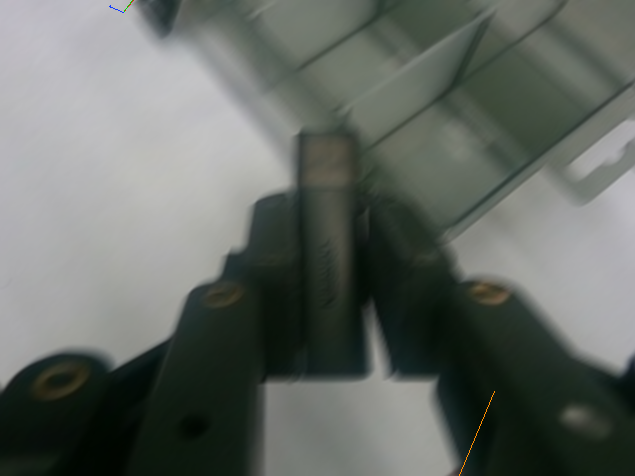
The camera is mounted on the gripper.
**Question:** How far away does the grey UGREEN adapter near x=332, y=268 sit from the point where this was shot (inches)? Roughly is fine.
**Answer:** 4 inches

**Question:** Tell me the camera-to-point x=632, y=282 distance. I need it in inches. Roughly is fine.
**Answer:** 6 inches

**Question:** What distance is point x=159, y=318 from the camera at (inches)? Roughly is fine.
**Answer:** 6 inches

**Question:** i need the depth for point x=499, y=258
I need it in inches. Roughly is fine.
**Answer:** 7 inches

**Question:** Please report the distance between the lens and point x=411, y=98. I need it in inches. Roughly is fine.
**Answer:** 6 inches

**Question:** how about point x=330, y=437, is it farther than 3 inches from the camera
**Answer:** yes

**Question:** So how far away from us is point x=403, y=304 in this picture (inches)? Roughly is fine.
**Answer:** 3 inches

